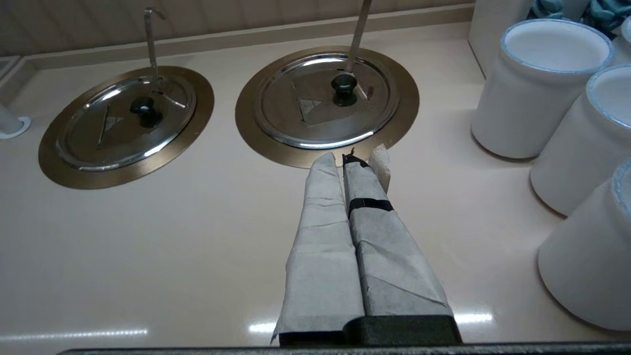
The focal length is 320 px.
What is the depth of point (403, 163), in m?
0.418
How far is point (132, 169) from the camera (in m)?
0.455
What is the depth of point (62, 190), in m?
0.442
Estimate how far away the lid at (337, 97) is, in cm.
51.2
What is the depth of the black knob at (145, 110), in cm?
49.5
